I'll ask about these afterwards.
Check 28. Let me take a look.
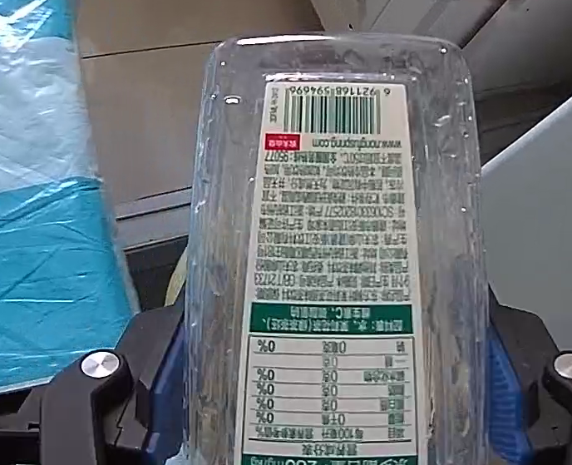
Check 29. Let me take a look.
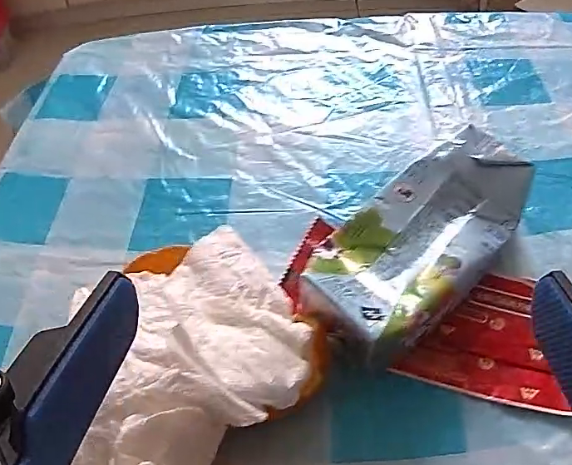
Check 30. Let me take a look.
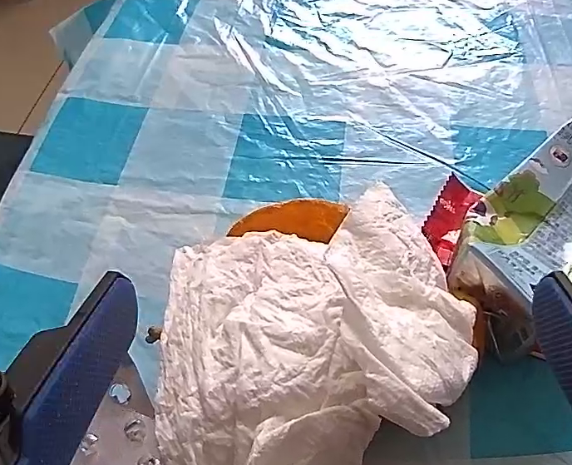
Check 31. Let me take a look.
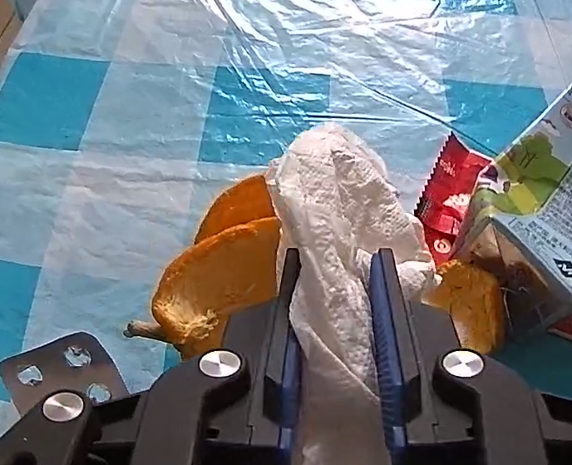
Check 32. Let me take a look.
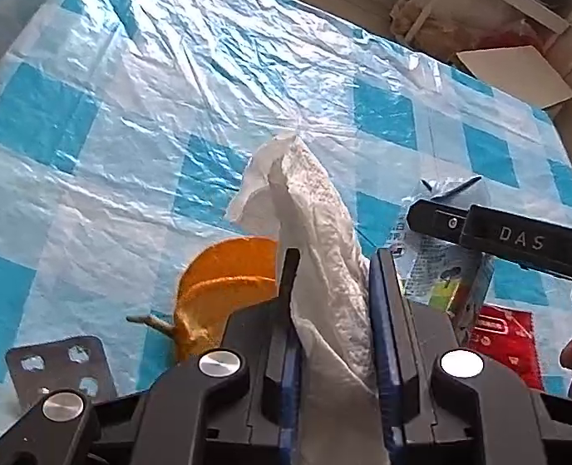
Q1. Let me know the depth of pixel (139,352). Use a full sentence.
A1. Pixel (139,352) has a depth from the camera of 8.8 in.

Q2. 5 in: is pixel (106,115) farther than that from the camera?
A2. Yes.

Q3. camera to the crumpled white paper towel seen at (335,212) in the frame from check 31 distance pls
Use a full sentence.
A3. The crumpled white paper towel seen at (335,212) in the frame from check 31 is at a depth of 4.8 in.

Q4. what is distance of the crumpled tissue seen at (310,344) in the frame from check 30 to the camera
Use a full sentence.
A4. The photo places the crumpled tissue seen at (310,344) in the frame from check 30 at a depth of 5.8 in.

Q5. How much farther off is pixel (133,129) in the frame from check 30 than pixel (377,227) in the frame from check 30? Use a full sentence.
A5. Pixel (133,129) in the frame from check 30 is more remote from the camera than pixel (377,227) in the frame from check 30 by 4.7 in.

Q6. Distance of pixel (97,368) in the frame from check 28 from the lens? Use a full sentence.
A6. The photo places pixel (97,368) in the frame from check 28 at a depth of 3.3 in.

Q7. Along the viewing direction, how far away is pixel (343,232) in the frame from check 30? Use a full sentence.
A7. Looking through the camera, pixel (343,232) in the frame from check 30 is about 5.9 in away.

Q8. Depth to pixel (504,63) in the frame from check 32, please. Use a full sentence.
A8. From where the picture was taken, pixel (504,63) in the frame from check 32 is about 36.6 in away.

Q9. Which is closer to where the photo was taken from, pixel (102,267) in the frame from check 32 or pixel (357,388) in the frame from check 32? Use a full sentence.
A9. Between pixel (102,267) in the frame from check 32 and pixel (357,388) in the frame from check 32, the one more in the foreground is pixel (357,388) in the frame from check 32.

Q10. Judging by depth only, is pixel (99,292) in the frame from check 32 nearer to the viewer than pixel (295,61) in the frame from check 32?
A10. Yes.

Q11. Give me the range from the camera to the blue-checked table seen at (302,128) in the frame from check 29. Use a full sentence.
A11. Seen from the camera, the blue-checked table seen at (302,128) in the frame from check 29 lies at a depth of 13.1 in.

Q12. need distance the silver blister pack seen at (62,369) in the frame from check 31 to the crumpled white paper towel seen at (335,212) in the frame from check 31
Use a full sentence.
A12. The real-world distance between the silver blister pack seen at (62,369) in the frame from check 31 and the crumpled white paper towel seen at (335,212) in the frame from check 31 is approximately 4.4 in.

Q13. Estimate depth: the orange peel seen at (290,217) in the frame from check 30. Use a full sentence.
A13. The distance between the lens and the orange peel seen at (290,217) in the frame from check 30 is 7.6 in.

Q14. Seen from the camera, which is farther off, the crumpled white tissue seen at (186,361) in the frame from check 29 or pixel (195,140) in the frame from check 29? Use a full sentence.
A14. As for the crumpled white tissue seen at (186,361) in the frame from check 29 and pixel (195,140) in the frame from check 29, the farther away is pixel (195,140) in the frame from check 29.

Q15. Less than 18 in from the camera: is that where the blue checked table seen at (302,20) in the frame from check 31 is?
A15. Yes.

